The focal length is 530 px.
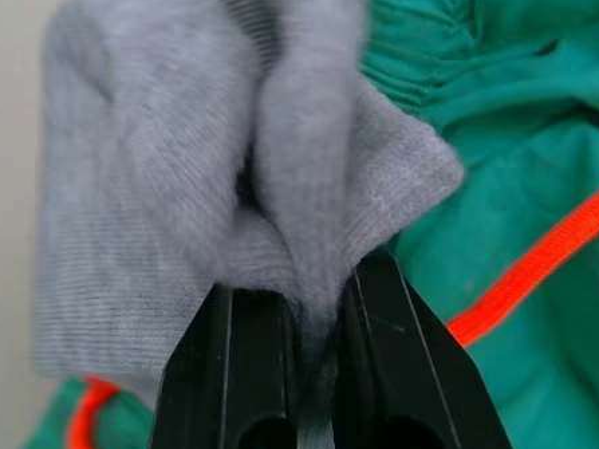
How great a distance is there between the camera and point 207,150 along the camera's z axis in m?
0.066

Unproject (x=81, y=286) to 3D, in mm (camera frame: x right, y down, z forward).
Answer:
(-38, 11, 90)

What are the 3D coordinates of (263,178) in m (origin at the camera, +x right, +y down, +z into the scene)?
(-0.005, -0.006, 0.068)

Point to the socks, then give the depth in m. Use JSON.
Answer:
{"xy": [178, 176], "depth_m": 0.066}

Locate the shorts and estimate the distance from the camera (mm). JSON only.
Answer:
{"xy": [524, 70], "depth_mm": 108}

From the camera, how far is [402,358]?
0.212 ft

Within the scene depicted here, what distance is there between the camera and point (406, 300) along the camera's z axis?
0.224 ft

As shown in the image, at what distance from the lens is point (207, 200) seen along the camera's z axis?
6.6cm

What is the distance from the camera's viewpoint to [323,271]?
68 mm

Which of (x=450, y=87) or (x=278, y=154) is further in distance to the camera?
(x=450, y=87)

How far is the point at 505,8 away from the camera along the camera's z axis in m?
0.105

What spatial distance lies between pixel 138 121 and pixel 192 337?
29 mm

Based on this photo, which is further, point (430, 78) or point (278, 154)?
point (430, 78)

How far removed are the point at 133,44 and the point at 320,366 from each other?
0.054 meters

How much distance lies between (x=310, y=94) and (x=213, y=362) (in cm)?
3.5

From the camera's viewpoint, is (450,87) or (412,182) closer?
(412,182)

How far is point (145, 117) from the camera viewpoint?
0.223 ft

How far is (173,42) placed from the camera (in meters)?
0.075
